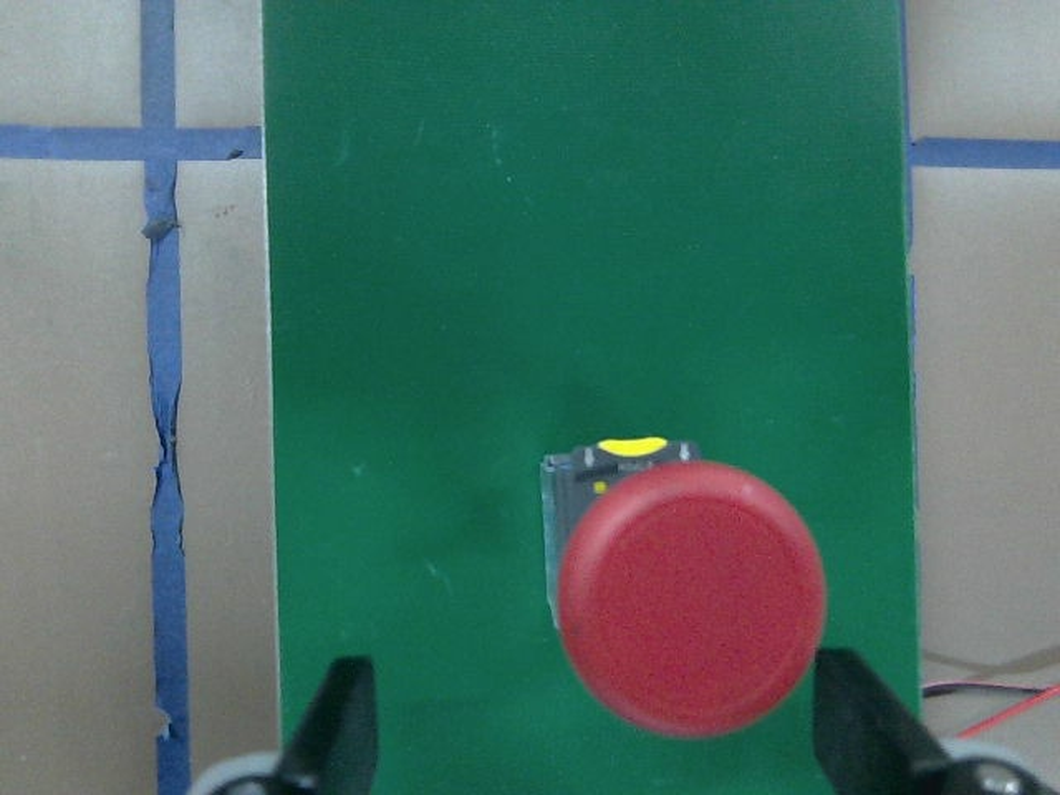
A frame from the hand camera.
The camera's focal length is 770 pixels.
[request] The red cap — how wide is it in reality?
[reply] 5.0 centimetres
